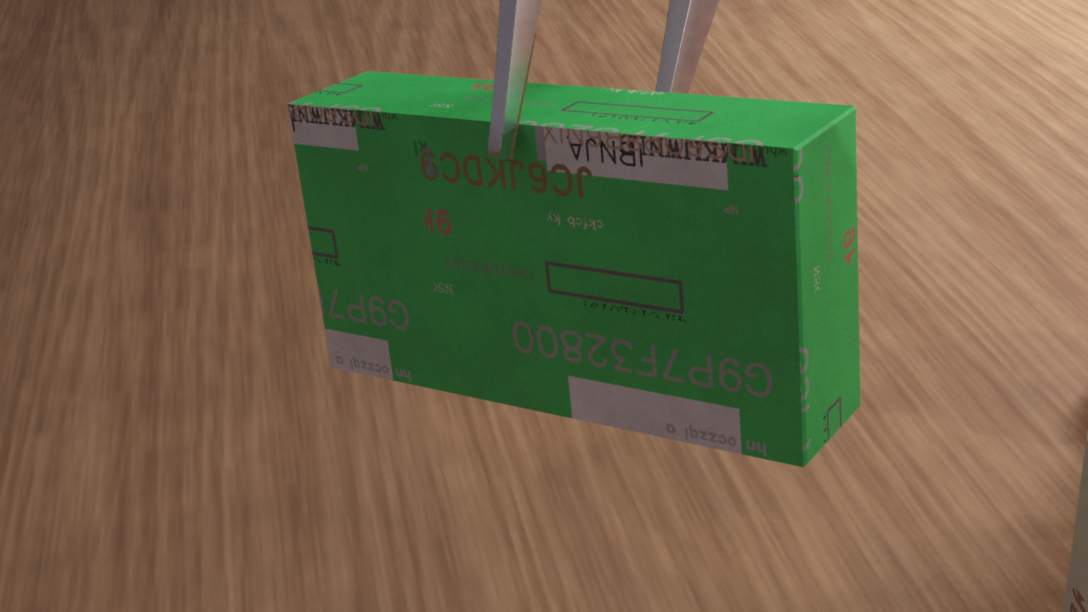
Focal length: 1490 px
Of point (409, 32) and the box near (593, 254), the one in front from the camera's view is the box near (593, 254).
By my estimate, point (752, 415) is 41 cm from the camera.
The estimated depth of point (434, 227) from the camera is 45 cm.
By my estimate, point (492, 283) is 44 cm from the camera.
